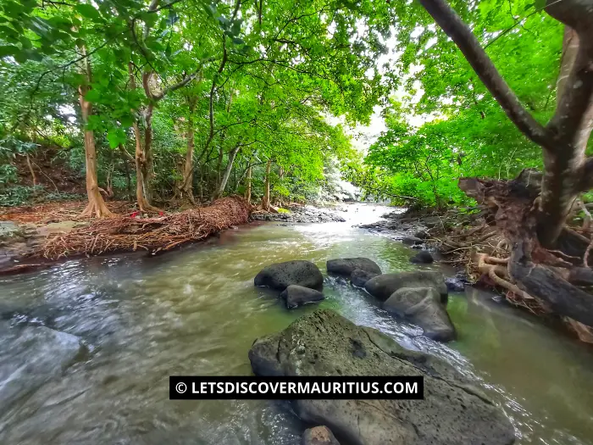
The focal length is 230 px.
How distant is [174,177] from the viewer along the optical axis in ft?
36.9

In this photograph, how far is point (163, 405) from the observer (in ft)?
6.10

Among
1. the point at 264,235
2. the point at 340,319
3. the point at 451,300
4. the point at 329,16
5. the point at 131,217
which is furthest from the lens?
the point at 264,235

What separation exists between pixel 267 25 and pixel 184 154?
9.77 metres

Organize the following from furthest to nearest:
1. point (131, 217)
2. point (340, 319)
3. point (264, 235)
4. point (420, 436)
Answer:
point (264, 235) → point (131, 217) → point (340, 319) → point (420, 436)

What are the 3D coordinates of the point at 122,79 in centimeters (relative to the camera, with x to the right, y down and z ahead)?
(-93, -77, 123)

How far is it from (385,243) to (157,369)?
731cm

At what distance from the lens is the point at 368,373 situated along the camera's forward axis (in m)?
1.97

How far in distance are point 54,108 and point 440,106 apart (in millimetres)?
13723

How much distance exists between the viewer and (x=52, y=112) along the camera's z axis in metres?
8.41

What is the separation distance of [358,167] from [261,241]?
5.59 metres

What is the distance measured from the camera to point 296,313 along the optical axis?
3346 mm

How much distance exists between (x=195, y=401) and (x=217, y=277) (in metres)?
2.82

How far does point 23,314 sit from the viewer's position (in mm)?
3053

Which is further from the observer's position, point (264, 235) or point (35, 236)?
point (264, 235)

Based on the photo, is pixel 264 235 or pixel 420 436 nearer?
pixel 420 436

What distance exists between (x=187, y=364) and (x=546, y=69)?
6.38 m

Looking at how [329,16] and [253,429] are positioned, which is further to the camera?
[329,16]

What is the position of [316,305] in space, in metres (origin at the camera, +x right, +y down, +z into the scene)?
(0.31, 1.30, 3.59)

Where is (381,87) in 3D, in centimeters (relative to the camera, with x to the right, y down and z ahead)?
(200, -317, 539)

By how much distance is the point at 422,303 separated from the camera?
3.17 m

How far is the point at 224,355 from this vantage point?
245 cm

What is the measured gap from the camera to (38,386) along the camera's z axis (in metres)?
1.97
